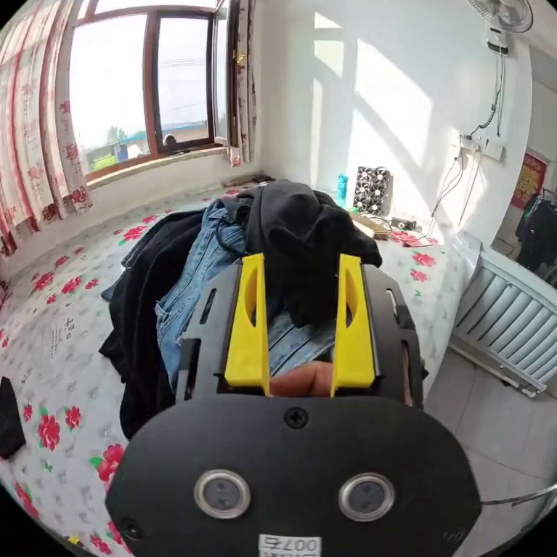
Question: Is the surface at column 380, row 211 nearer to the camera than the surface at column 243, row 168, or the other way round?
Answer: the surface at column 380, row 211

Question: So how far is the surface at column 189, row 198 from the surface at column 243, row 168?
Answer: about 2.4 feet

Question: Farther one, the surface at column 404, row 232 or the surface at column 247, row 122?
Answer: the surface at column 247, row 122

Question: the depth at the surface at column 189, row 198?
Answer: about 6.0 feet

